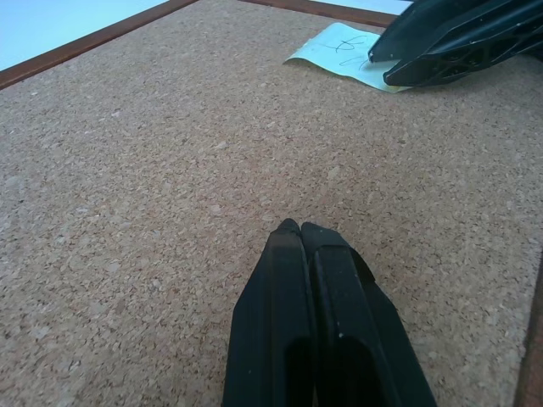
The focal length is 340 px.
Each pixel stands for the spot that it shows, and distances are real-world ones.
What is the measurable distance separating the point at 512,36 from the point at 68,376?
0.199m

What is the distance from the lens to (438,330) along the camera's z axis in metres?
0.087

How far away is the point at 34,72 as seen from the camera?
0.198 meters

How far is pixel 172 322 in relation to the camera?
9.2 centimetres

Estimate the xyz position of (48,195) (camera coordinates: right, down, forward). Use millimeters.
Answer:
(-86, -4, 127)

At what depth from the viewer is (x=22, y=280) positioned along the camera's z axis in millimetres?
103

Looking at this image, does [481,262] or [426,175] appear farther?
[426,175]

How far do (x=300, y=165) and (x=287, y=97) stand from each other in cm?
5.1

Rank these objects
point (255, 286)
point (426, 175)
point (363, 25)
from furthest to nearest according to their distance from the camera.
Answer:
point (363, 25), point (426, 175), point (255, 286)

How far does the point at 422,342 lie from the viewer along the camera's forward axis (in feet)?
0.281

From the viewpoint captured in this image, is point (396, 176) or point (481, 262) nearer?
point (481, 262)

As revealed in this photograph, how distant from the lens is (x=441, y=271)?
0.098 m

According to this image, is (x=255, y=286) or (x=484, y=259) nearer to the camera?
(x=255, y=286)

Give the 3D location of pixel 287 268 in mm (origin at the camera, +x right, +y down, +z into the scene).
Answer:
(3, 14, 74)

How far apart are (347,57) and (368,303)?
164 mm

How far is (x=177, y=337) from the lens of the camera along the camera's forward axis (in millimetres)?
89

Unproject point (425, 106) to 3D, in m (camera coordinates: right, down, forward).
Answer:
(0.072, -0.047, 0.156)

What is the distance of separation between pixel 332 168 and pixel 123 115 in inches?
4.14

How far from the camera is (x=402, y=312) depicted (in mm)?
91

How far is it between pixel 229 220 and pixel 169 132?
0.061 metres

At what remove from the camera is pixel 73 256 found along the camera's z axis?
108mm

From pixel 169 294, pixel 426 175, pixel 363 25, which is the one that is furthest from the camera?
pixel 363 25

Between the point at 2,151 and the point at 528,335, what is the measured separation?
205 mm
